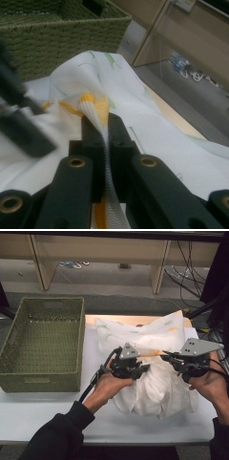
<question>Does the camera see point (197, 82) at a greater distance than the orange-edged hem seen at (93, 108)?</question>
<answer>yes</answer>
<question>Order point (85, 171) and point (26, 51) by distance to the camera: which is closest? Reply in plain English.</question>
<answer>Closer: point (85, 171)</answer>
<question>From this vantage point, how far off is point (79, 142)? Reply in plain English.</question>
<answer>Roughly 9 cm.</answer>
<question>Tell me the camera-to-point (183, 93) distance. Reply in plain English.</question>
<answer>Its depth is about 201 cm.</answer>
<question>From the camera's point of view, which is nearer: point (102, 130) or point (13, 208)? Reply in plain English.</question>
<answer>Point (13, 208), by the look of it.</answer>
